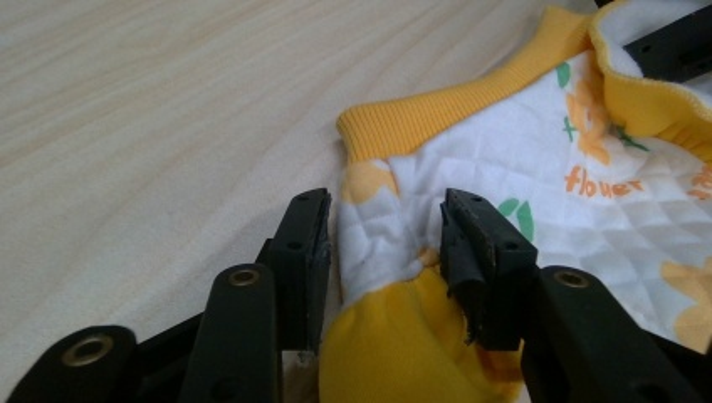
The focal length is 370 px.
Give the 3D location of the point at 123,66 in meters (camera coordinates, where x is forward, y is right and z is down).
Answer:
(0.130, -0.083, -0.049)

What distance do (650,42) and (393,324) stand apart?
0.147m

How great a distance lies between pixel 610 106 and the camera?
0.111 metres

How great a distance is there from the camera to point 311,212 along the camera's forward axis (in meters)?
0.085

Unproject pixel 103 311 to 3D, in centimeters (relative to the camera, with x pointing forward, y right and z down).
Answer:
(9.9, -6.9, 3.0)

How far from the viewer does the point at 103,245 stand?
106 mm

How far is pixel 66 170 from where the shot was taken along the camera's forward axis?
11.3cm

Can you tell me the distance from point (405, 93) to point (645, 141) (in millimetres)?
80

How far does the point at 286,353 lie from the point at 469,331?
1.75 inches

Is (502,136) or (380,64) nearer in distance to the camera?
(502,136)

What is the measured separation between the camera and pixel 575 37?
0.140 meters

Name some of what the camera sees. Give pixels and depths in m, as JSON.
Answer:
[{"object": "ribbed orange cuff", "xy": [435, 121], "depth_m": 0.099}]

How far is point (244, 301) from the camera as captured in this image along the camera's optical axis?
0.061 m

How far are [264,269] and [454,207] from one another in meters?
0.045

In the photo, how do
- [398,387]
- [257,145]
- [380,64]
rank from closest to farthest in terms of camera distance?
1. [398,387]
2. [257,145]
3. [380,64]

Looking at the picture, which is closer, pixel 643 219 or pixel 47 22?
pixel 643 219

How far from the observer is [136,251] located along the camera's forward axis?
10.6 centimetres

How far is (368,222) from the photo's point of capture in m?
0.087
